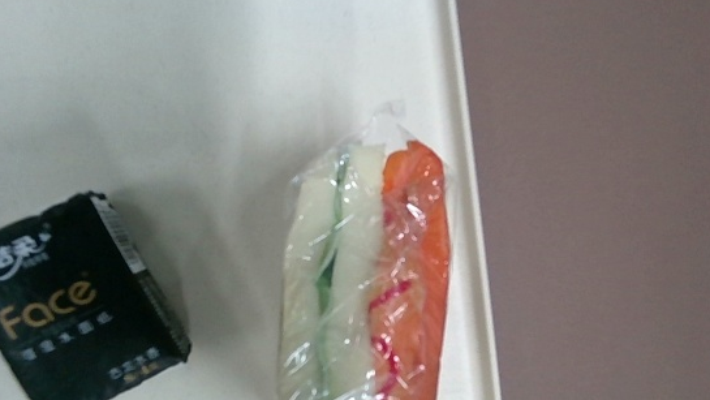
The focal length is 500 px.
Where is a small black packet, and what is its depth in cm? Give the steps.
Location: (80, 306)
Endpoints: (22, 219), (120, 393)
Apparent size = sqrt((120 - 22)^2 + (393 - 219)^2) = 200 px
Physical size ≈ 7.0 cm
Depth = focal length * physical size / apparent size = 500 * 7.0 / 200 = 17.5 cm
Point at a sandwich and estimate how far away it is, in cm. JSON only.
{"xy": [358, 340], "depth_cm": 11.0}
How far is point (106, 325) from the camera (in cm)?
18.0
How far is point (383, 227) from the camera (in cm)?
12.0
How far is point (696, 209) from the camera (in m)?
0.28
